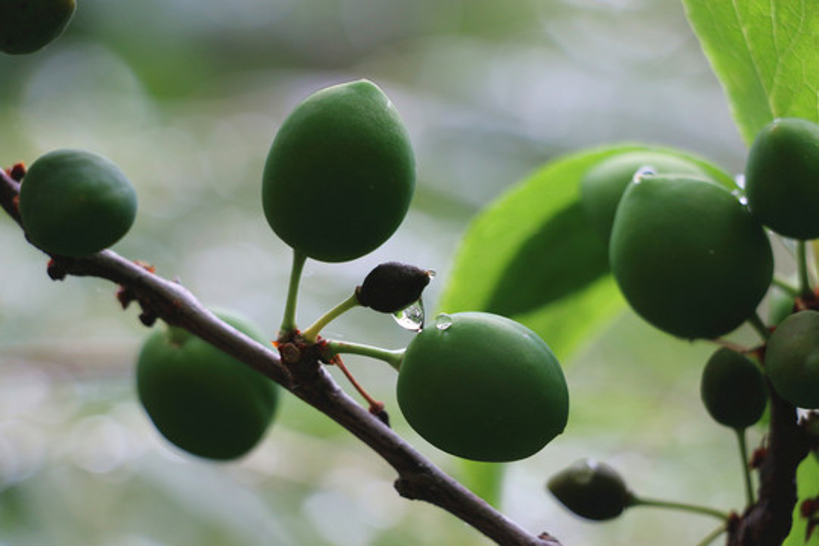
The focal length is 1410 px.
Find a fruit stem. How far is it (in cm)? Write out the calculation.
Pixel: (680, 507)
Opposite edges: (631, 499), (730, 514)
Apparent size = sqrt((730 - 631)^2 + (514 - 499)^2) = 100 px
Physical size ≈ 1.4 cm
Depth = focal length * physical size / apparent size = 1410 * 1.4 / 100 = 19.7 cm
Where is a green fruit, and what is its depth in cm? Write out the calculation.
Pixel: (338, 173)
Opposite edges: (314, 258), (366, 81)
Apparent size = sqrt((366 - 314)^2 + (258 - 81)^2) = 184 px
Physical size ≈ 2.2 cm
Depth = focal length * physical size / apparent size = 1410 * 2.2 / 184 = 16.9 cm
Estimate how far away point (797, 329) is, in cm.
17.3
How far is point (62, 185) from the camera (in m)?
0.17
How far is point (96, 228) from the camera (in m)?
0.17
